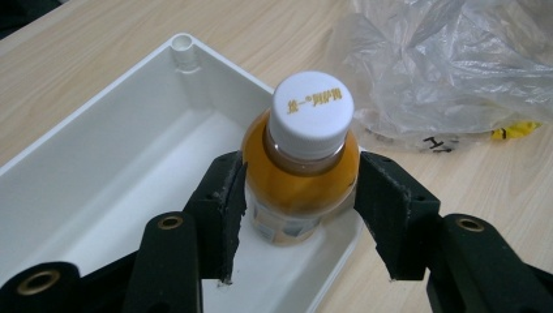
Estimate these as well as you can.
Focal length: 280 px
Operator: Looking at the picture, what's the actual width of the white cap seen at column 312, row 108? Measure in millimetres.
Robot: Something like 26 mm.
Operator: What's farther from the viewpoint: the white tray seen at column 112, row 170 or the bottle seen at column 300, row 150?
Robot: The farther one is the white tray.
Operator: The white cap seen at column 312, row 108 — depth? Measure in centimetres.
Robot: The white cap seen at column 312, row 108 sits about 9.6 cm away.
